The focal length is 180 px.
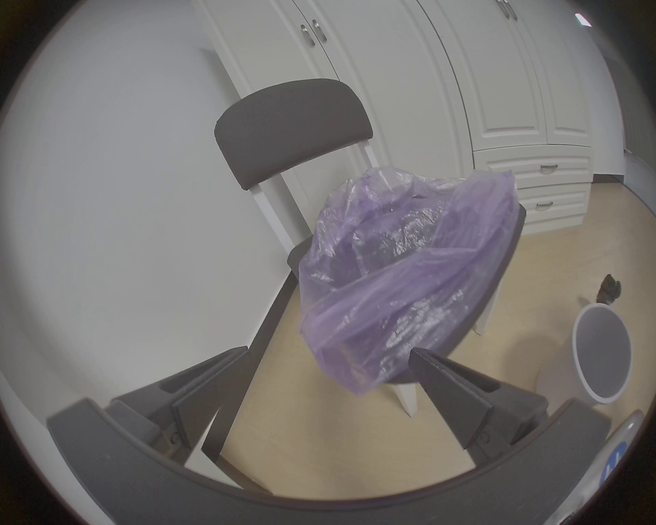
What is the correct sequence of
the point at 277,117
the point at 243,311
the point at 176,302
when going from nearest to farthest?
the point at 277,117 → the point at 176,302 → the point at 243,311

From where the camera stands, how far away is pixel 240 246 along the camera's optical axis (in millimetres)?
758

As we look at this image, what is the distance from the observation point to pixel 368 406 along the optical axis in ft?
1.422

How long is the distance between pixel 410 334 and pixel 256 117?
1.507 feet

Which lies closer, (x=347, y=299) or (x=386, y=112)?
(x=347, y=299)

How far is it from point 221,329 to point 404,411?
0.686m

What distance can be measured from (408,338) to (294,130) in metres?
0.436

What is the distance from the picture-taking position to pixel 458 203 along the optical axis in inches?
7.60

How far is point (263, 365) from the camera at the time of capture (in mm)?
697

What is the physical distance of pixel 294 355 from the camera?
68.6cm

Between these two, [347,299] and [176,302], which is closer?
[347,299]

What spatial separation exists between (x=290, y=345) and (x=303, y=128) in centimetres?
79.0

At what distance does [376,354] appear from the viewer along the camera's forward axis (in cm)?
10.8

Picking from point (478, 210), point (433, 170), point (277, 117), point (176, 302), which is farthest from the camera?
point (433, 170)

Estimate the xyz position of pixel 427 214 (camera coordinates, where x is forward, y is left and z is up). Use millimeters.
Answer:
(216, -136, 67)

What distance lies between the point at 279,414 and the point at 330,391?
0.210m

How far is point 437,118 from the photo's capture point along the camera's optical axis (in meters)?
0.451

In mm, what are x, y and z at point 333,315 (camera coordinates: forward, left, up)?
(109, -4, -33)

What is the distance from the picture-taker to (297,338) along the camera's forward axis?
2.485ft

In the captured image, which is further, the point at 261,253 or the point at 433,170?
the point at 261,253

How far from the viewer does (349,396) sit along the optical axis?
47.8 cm

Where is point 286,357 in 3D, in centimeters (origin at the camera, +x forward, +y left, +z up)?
(69.3, 17.4, -40.2)

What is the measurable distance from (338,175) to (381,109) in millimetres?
313
